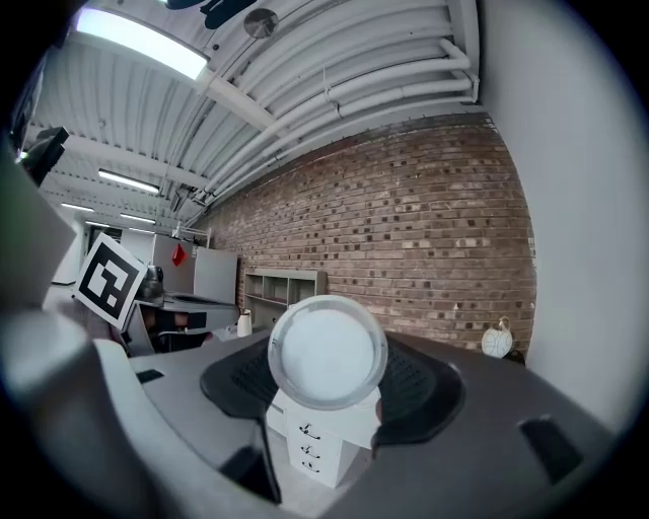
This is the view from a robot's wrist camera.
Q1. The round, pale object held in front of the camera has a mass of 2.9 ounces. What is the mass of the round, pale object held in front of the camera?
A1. 2.9 ounces

Q2. Which is nearer to us in this shot, the point at (327, 352) or the surface at (394, 184)?
A2. point at (327, 352)

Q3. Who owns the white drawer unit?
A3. The photo doesn't show who owns the drawer unit, so I can't tell.

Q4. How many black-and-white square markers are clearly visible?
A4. One

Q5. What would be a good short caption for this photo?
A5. Fisheye view of a brick-walled office

